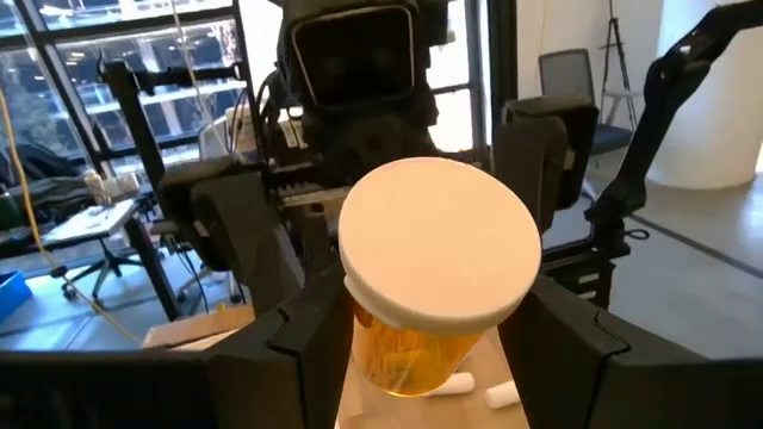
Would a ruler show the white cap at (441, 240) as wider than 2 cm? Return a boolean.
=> True
